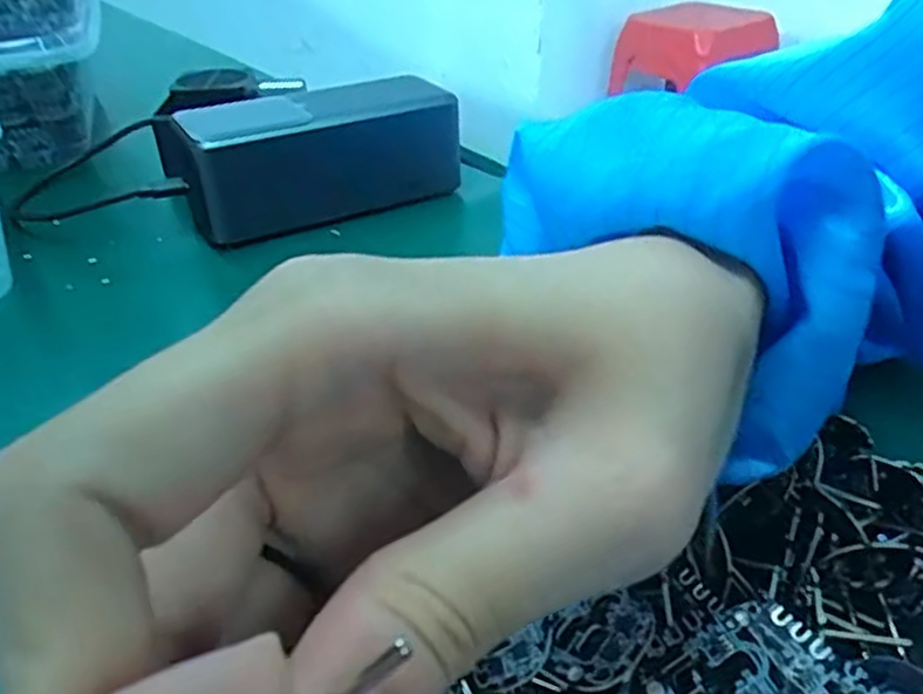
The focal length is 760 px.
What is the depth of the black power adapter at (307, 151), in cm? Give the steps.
Edges: (165, 175), (458, 132)
Physical span ≈ 14.3 cm
Span in pixels = √((458 - 165)² + (175 - 132)²) = 296 px
Depth = focal length × physical span / span in pixels = 760 × 14.3 / 296 = 36.7 cm
